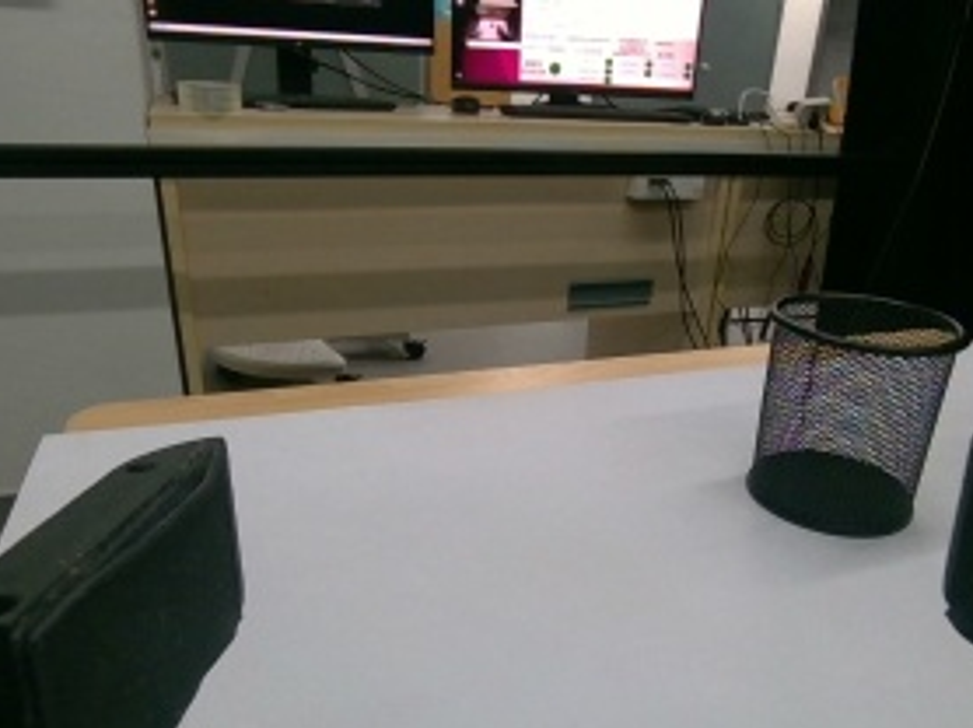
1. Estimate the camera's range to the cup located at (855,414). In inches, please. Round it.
14 in.
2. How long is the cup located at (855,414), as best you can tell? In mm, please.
128 mm.
